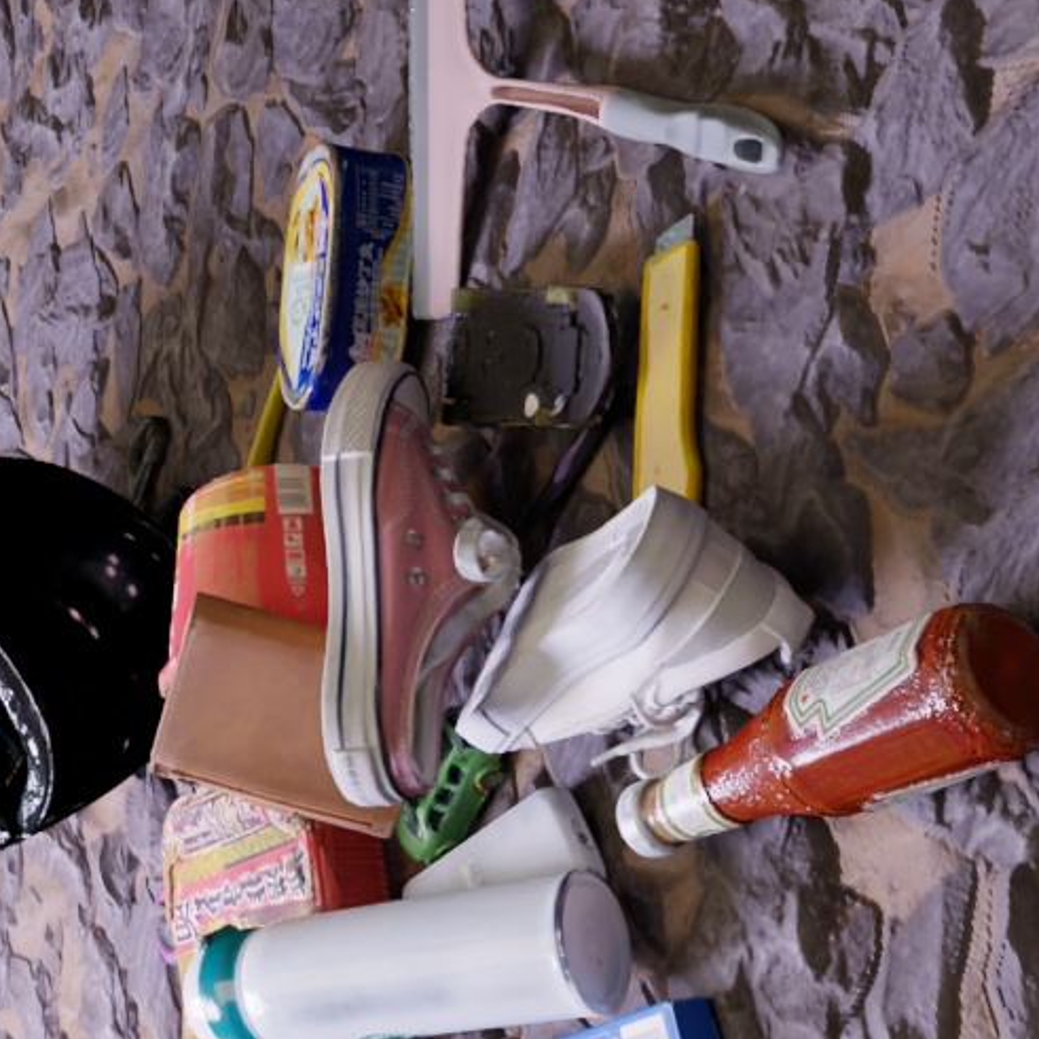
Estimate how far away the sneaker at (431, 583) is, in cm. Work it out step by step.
Edge pixels: (392, 359), (398, 805)
Real size across the view: about 20.9 cm
Size in pixels = sqrt((398 - 392)^2 + (805 - 359)^2) = 446 px
Focal length: about 1940 px
Distance from the camera = focal length * real size / size in pixels = 1940 * 20.9 / 446 = 90.9 cm
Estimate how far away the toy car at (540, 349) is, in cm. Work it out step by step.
Edge pixels: (443, 367), (618, 366)
Real size across the view: about 8.5 cm
Size in pixels = sqrt((618 - 443)^2 + (367 - 366)^2) = 175 px
Distance from the camera = focal length * real size / size in pixels = 1940 * 8.5 / 175 = 94.2 cm
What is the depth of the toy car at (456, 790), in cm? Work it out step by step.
Edge pixels: (488, 752), (417, 866)
Real size across the view: about 6.9 cm
Size in pixels = sqrt((488 - 417)^2 + (866 - 752)^2) = 134 px
Distance from the camera = focal length * real size / size in pixels = 1940 * 6.9 / 134 = 99.9 cm
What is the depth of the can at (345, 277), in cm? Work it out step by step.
Edge pixels: (338, 144), (323, 412)
Real size across the view: about 14.7 cm
Size in pixels = sqrt((338 - 323)^2 + (412 - 144)^2) = 268 px
Distance from the camera = focal length * real size / size in pixels = 1940 * 14.7 / 268 = 106.4 cm
